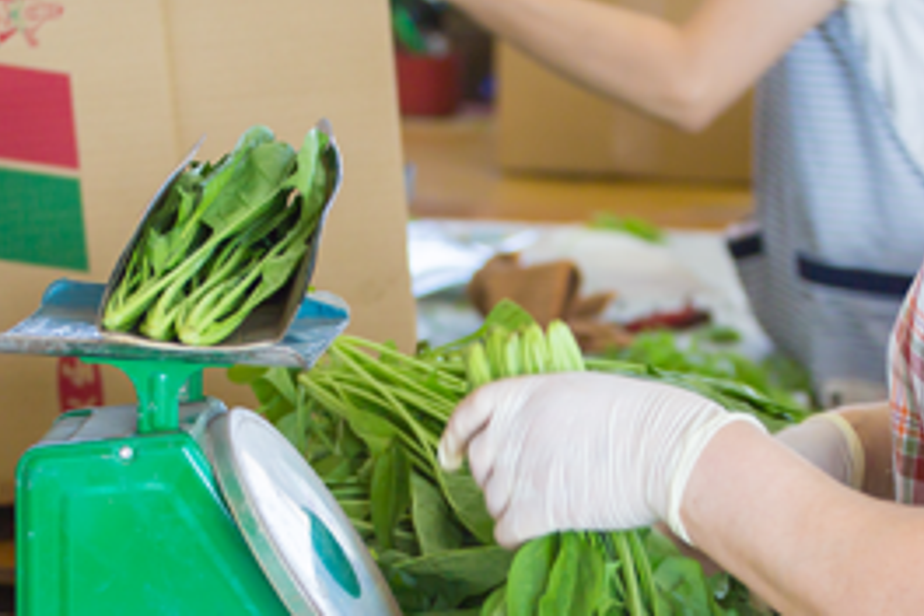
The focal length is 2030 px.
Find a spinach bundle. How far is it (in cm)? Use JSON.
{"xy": [225, 239], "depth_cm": 115.3}
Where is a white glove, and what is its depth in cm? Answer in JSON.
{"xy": [582, 453], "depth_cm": 120.5}
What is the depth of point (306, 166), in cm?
113.5
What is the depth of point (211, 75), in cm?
166.3
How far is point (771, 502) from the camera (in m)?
1.15
